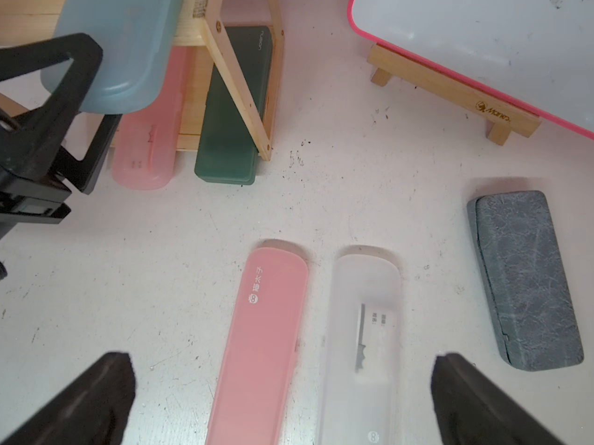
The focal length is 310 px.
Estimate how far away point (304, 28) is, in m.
0.463
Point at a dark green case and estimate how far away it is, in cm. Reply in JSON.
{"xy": [226, 152], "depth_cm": 37.1}
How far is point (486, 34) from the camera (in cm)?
31.7
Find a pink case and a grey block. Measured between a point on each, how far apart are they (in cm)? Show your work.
Pink case: at (260, 350), depth ≈ 34.0 cm
Grey block: at (512, 228), depth ≈ 32.3 cm
Offset across the image ≈ 29.0 cm
Depth offset = 34.0 - 32.3 = 1.7 cm
Straight-line distance = √(offset across the image² + depth offset²) = √(29.0² + 1.7²) = 29.0 cm
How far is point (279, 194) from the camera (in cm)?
40.1
